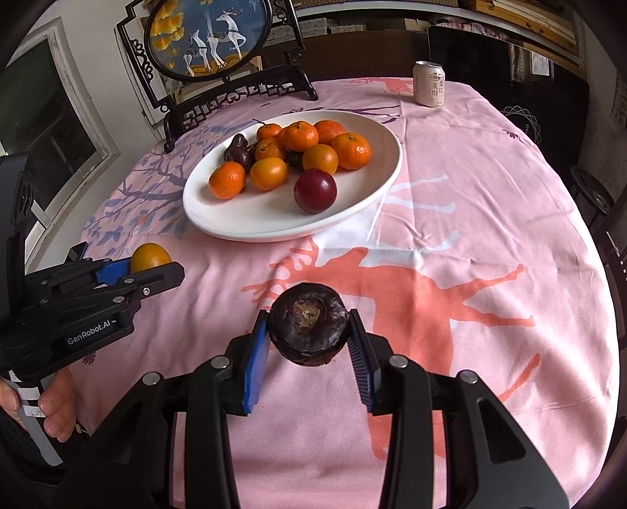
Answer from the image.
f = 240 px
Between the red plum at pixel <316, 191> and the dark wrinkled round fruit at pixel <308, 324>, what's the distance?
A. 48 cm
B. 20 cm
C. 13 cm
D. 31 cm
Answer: C
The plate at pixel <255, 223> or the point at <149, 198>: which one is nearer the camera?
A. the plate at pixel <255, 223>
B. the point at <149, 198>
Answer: A
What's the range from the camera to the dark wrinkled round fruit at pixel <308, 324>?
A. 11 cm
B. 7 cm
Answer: A
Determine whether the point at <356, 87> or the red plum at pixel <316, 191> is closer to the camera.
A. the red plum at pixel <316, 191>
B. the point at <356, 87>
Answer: A
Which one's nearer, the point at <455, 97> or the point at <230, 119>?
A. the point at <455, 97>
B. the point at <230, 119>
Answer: A
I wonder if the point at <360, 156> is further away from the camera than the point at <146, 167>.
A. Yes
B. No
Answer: B
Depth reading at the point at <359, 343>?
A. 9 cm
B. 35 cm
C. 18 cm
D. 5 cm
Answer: A
